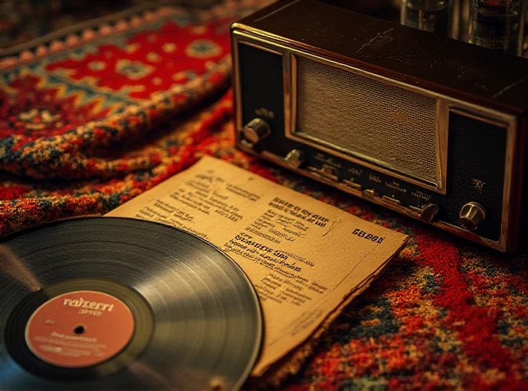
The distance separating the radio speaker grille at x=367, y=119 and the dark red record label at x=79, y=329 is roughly 37.1 cm.
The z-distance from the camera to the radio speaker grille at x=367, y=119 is 117.0 cm.
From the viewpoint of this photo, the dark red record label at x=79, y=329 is 104.8 cm away.
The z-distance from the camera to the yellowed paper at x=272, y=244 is 116.8 cm.
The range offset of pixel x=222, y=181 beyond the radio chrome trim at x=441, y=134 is 17.7 cm.
